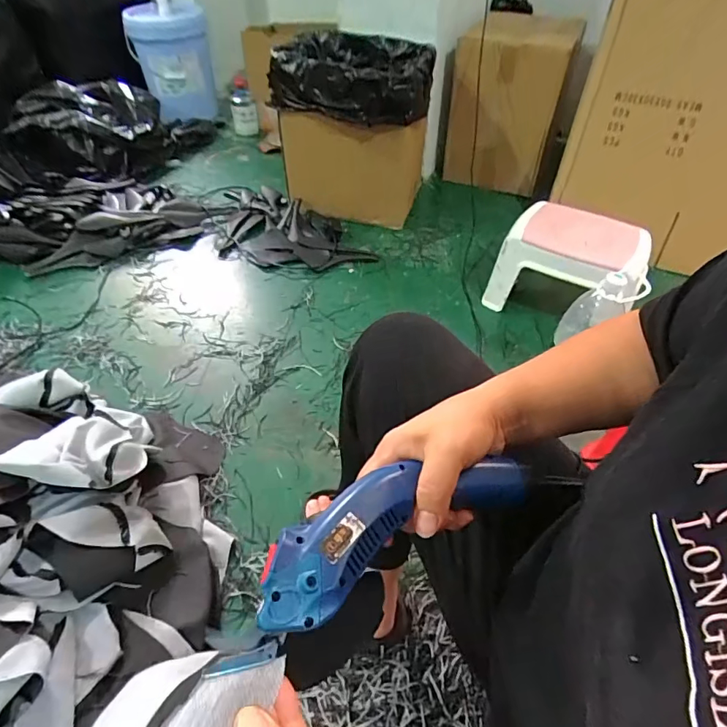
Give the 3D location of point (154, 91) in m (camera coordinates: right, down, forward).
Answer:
(-0.723, -0.941, 1.632)

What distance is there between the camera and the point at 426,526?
0.304m

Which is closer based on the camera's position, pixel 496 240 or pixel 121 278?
pixel 121 278

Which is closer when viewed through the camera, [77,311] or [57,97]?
[77,311]

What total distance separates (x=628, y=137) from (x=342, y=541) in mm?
1324

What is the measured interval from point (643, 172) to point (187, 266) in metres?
1.214

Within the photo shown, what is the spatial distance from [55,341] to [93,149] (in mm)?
741

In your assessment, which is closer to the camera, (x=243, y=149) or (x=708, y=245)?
(x=708, y=245)

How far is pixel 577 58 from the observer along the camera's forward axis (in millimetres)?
1392

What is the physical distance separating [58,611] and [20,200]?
3.495 ft

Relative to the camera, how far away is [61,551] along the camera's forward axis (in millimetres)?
649

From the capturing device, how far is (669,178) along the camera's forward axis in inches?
46.65

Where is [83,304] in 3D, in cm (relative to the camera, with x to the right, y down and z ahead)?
(-68.4, -14.4, 115.3)

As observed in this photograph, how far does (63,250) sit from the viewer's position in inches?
49.06

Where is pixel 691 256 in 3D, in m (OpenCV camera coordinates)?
(0.833, -0.272, 1.198)

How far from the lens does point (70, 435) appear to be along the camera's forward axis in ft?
2.559

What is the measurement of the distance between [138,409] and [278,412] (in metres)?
0.279

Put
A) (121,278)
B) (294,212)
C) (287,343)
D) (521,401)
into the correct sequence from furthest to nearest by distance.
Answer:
(294,212), (121,278), (287,343), (521,401)

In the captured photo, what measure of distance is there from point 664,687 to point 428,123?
1.478 m

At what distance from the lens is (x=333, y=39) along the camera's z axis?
1295 mm

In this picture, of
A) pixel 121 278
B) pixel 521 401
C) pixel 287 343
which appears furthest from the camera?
pixel 121 278

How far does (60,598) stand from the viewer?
2.086ft

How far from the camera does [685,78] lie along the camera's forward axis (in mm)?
1119
